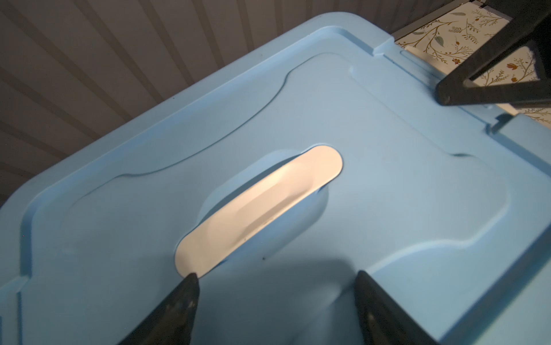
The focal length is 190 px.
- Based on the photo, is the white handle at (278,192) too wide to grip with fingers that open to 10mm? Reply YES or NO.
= YES
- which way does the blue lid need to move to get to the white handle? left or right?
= left
